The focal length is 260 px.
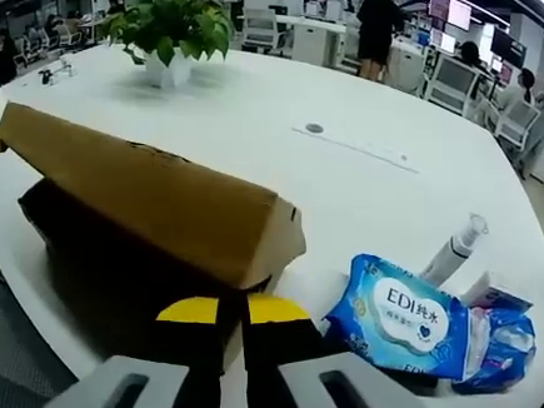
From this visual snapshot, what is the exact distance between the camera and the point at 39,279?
22.5 centimetres

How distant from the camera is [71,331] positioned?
199 millimetres

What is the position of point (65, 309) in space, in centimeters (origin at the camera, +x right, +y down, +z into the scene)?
(-22.5, 13.0, 21.3)

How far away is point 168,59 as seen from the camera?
1.733ft

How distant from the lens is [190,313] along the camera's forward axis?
0.09 m

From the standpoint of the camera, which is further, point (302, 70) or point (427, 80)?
point (427, 80)

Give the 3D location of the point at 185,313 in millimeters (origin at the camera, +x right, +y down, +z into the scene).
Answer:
(-31, 42, 90)

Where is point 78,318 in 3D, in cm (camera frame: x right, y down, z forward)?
(-20.4, 13.4, 21.1)

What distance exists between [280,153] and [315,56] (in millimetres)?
2864

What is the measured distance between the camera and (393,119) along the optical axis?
67.1cm

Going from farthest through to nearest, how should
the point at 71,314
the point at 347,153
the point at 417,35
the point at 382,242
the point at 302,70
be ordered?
the point at 417,35 → the point at 302,70 → the point at 347,153 → the point at 382,242 → the point at 71,314

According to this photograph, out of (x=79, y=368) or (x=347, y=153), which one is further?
(x=347, y=153)

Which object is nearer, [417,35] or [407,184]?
[407,184]

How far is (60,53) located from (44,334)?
6.14m

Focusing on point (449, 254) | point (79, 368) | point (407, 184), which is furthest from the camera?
point (407, 184)

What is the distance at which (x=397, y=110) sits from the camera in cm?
73.4

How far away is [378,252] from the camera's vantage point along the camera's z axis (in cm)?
33.9

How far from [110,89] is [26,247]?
2.032 feet

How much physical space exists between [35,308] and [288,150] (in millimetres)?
478

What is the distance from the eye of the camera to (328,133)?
55.7 cm

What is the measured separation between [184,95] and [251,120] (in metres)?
0.23

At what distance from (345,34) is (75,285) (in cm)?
324.5

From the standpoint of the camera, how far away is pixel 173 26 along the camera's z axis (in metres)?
0.52
